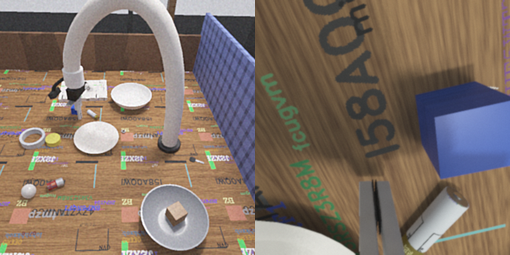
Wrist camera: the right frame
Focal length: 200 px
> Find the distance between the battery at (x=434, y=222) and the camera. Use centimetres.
14.3 cm
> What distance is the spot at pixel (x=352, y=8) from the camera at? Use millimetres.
97 mm
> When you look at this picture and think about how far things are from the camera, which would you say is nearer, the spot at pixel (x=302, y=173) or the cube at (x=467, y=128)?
the cube at (x=467, y=128)
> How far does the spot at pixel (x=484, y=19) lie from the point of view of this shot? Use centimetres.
10.6 cm
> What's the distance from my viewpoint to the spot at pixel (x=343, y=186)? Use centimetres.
14.3 cm
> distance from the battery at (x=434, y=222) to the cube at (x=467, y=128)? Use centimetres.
8.1 cm
